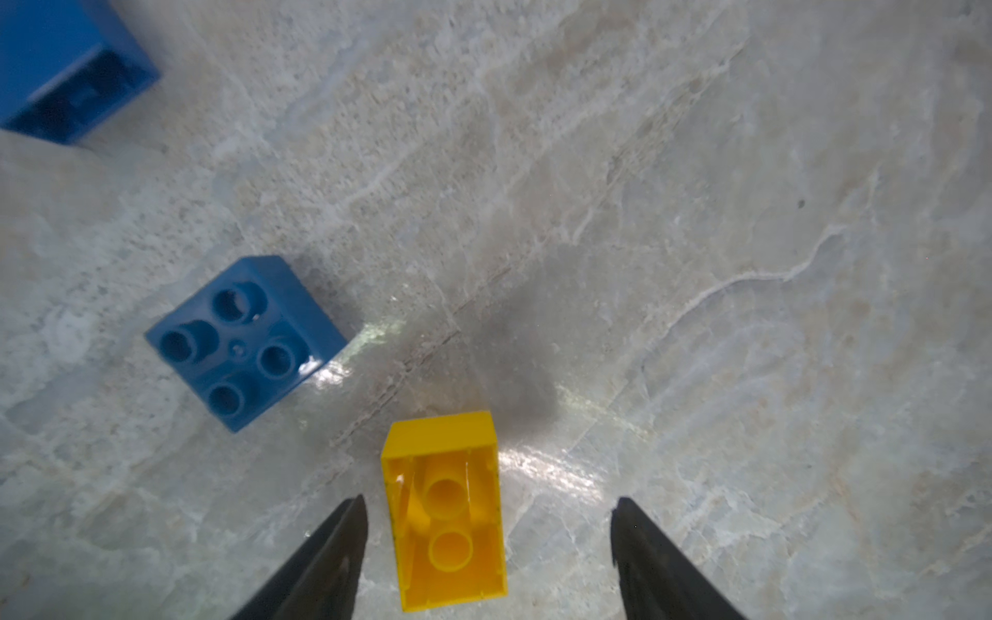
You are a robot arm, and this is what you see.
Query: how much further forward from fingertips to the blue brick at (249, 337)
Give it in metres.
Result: 0.016 m
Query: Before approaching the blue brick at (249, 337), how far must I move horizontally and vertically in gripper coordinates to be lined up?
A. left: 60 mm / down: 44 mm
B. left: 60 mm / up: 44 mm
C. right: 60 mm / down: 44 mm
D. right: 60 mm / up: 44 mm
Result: B. left: 60 mm / up: 44 mm
